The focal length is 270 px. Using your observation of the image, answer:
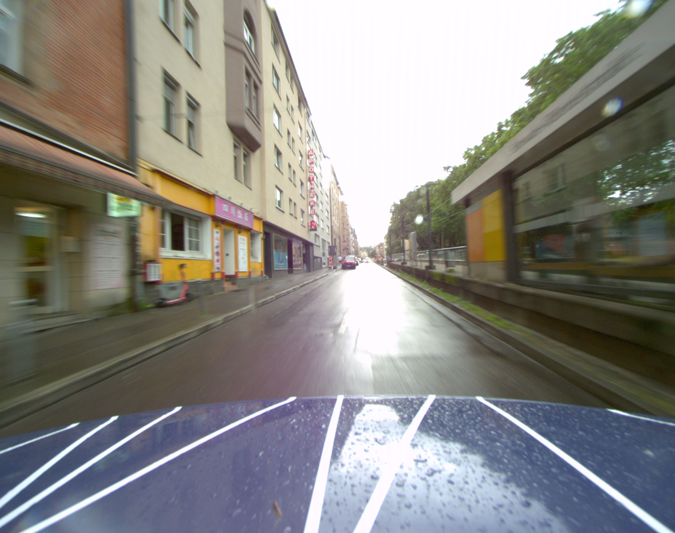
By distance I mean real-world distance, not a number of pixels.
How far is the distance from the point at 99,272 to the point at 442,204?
43218 mm

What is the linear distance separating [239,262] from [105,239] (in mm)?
6462

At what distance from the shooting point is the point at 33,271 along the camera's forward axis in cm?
626

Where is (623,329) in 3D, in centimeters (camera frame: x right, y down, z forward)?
(342, 74, 320)

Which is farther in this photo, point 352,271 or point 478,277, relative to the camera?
point 352,271

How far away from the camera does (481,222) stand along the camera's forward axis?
6745mm

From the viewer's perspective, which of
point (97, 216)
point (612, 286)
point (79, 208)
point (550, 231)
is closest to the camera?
point (612, 286)

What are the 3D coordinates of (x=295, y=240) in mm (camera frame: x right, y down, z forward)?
(-3566, -2225, 23003)

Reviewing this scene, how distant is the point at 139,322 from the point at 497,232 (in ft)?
28.5

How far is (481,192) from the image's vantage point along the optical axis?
21.0 ft

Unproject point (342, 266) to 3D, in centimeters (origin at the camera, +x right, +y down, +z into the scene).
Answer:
(71, 3, 3906)

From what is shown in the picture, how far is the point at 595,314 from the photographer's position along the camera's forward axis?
386 centimetres

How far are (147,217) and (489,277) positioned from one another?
9.09 metres

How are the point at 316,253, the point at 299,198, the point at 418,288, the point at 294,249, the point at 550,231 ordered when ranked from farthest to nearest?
the point at 316,253, the point at 294,249, the point at 299,198, the point at 418,288, the point at 550,231

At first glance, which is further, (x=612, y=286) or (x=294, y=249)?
(x=294, y=249)

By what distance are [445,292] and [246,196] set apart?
1048 cm

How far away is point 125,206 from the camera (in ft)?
20.3

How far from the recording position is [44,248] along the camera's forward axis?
21.3 ft

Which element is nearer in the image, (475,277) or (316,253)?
(475,277)

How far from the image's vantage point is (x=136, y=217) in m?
6.32

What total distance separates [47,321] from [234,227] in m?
7.30

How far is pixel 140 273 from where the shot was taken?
23.6ft

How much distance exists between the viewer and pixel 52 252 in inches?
230
